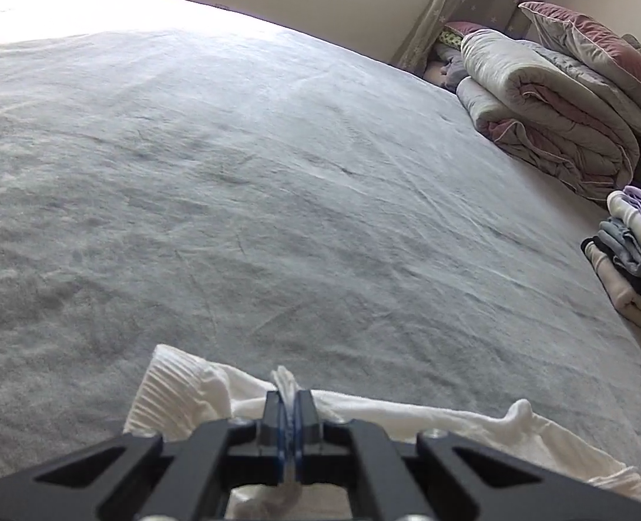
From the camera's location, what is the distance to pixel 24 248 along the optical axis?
0.229m

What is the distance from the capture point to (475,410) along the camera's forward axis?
28.0 centimetres

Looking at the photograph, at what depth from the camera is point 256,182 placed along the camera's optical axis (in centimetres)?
40.2

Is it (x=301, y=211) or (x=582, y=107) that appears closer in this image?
(x=301, y=211)

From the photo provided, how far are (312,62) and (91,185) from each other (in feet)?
2.651

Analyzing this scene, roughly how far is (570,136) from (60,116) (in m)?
1.173

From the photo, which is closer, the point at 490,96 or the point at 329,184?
the point at 329,184

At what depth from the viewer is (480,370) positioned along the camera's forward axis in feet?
1.034

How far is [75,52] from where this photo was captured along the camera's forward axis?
1.785ft

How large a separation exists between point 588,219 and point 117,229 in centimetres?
98.5

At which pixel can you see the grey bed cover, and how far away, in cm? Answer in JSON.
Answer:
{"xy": [186, 188], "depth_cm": 35.2}

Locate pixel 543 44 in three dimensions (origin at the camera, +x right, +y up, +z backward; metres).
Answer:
(0.824, 0.800, -1.316)

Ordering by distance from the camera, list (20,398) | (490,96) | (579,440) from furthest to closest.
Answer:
(490,96)
(579,440)
(20,398)

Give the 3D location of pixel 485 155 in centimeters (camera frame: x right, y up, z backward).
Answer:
(36.4, 23.4, -90.2)

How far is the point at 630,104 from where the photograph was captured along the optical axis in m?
0.974

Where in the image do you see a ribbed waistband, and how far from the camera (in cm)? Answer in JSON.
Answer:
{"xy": [163, 394], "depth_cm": 16.7}

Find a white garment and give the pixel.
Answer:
(456, 429)

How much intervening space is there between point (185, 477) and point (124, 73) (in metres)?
0.587

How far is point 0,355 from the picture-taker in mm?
173

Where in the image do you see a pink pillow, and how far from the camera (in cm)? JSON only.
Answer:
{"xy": [606, 53], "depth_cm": 91.2}

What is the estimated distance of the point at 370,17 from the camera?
88.97 inches
